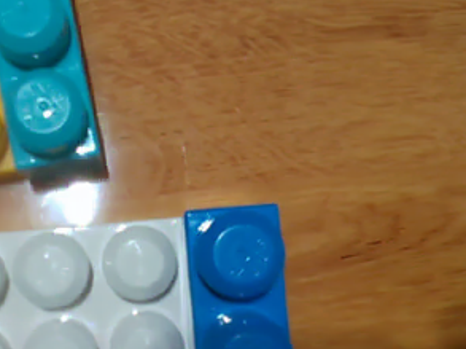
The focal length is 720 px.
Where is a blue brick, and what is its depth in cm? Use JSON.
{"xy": [234, 235], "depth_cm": 22.5}
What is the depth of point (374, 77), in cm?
29.7
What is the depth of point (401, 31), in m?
0.298
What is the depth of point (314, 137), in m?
0.296
